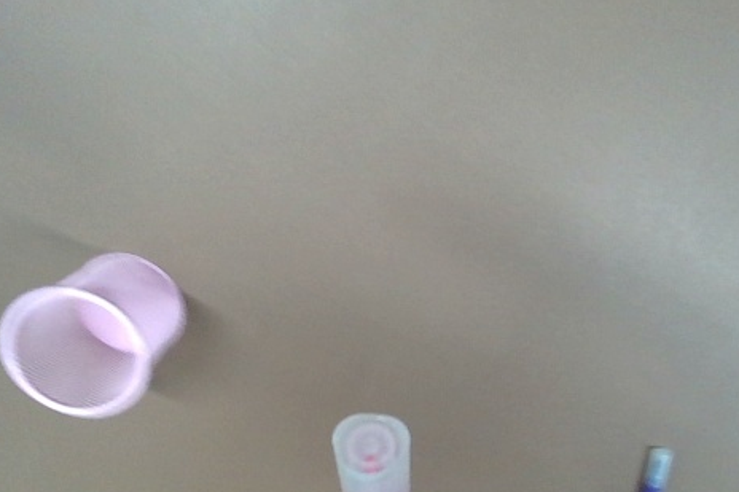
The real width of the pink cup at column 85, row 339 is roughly 13 centimeters.
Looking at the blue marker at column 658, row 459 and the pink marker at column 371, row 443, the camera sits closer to the pink marker.
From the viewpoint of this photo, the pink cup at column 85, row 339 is 47 centimeters away.
